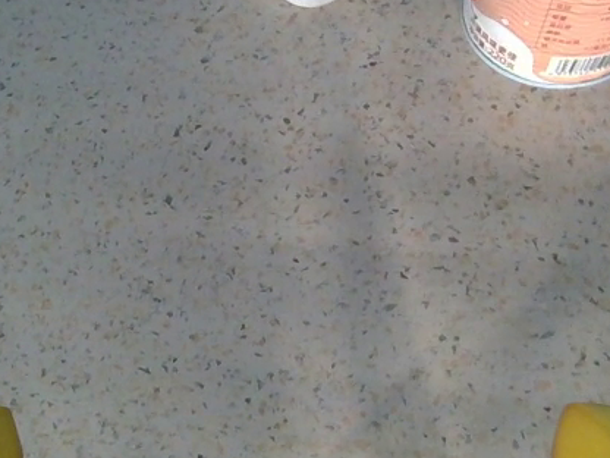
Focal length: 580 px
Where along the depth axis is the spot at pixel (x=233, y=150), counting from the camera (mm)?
238 mm.

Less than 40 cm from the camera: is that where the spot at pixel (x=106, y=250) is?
Yes.

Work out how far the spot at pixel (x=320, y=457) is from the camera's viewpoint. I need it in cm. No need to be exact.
20 cm.

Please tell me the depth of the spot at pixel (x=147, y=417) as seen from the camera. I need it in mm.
208 mm.

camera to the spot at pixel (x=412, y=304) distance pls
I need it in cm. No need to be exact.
21 cm.

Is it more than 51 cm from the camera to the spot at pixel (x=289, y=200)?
No.

